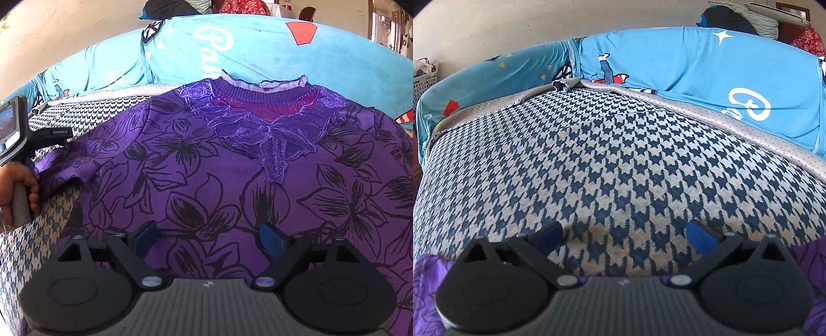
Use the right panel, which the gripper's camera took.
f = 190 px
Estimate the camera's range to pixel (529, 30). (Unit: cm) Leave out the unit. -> 70.7
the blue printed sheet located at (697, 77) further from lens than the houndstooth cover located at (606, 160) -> yes
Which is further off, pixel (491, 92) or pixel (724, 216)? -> pixel (491, 92)
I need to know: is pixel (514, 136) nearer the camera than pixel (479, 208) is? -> no
